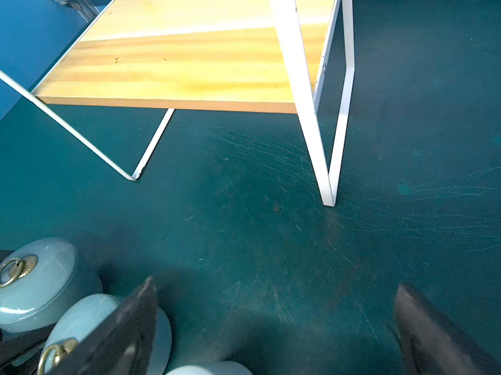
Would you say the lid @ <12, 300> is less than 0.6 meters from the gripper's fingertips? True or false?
True.
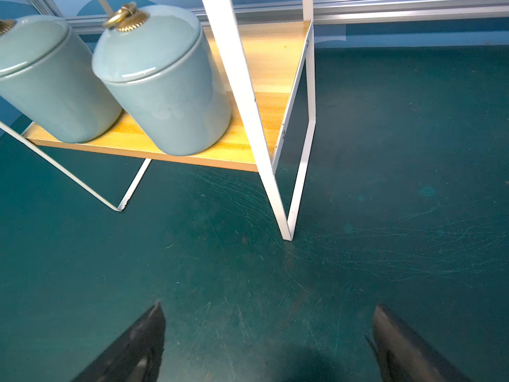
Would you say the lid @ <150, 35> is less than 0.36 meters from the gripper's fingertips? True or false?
True.
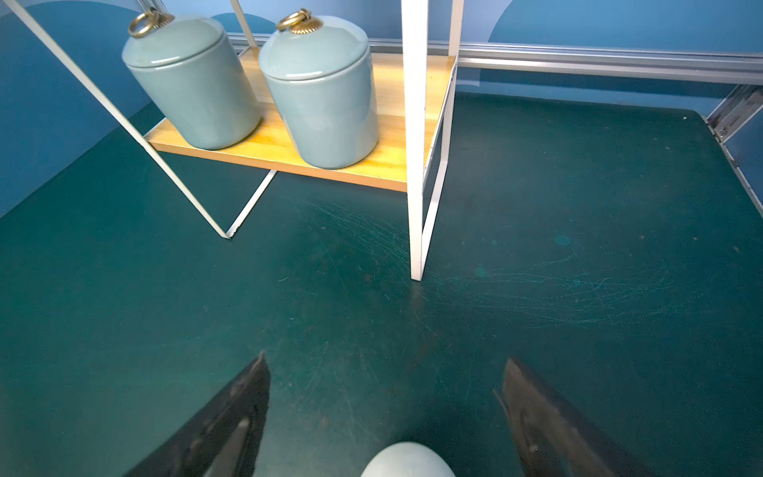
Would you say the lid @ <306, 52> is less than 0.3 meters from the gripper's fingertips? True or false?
True.
